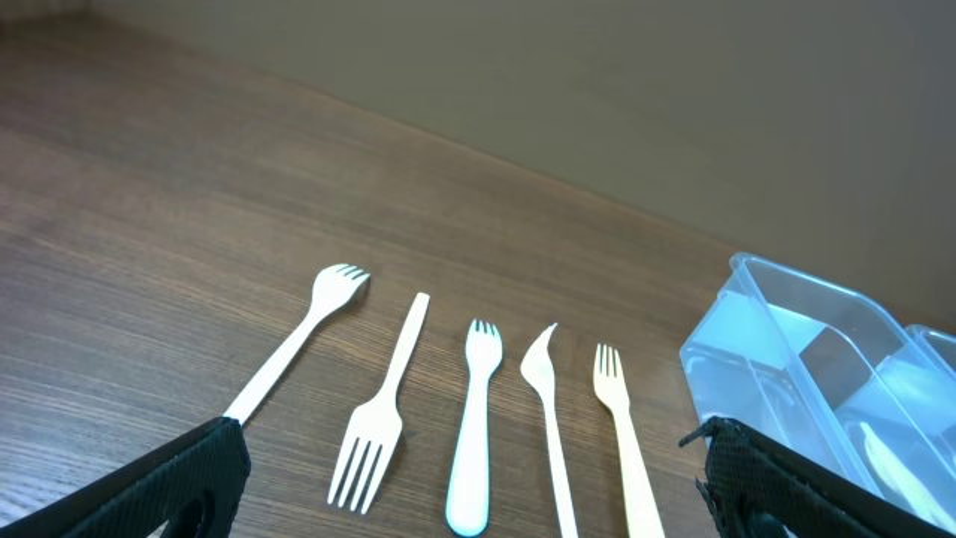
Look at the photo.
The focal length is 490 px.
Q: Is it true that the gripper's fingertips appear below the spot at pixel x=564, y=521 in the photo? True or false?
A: False.
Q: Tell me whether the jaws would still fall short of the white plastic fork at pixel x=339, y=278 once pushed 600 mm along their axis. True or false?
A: False.
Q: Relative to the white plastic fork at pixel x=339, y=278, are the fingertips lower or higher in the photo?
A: The fingertips are lower in the photo.
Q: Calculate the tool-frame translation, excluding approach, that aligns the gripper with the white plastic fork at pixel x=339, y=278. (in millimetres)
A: In the gripper's frame, pointing the fingers straight at the white plastic fork at pixel x=339, y=278 calls for a shift of 96 mm to the left and 81 mm down.
